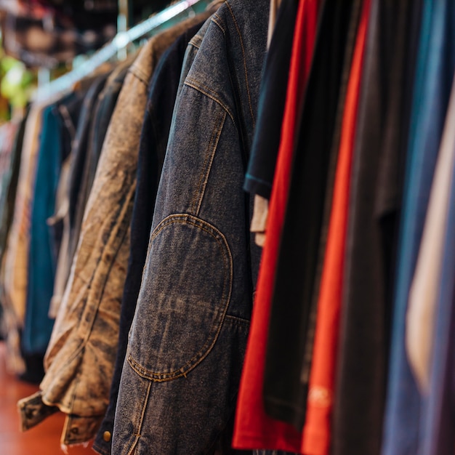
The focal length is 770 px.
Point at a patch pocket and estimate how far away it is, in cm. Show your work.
Location: (179, 298)
Edges: (159, 381), (200, 219)
Size in the image = sqrt((200 - 159)**2 + (381 - 219)**2) = 167 px
Actual size ~ 21.1 cm
Depth = focal length * actual size / size in the image = 770 * 21.1 / 167 = 97.3 cm
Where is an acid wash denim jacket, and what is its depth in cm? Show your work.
Location: (97, 269)
Edges: (62, 443), (155, 36)
Size in the image = sqrt((155 - 62)**2 + (443 - 36)**2) = 417 px
Actual size ~ 62.8 cm
Depth = focal length * actual size / size in the image = 770 * 62.8 / 417 = 116.0 cm
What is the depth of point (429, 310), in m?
0.782
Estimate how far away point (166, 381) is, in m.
0.970
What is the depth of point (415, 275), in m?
0.794
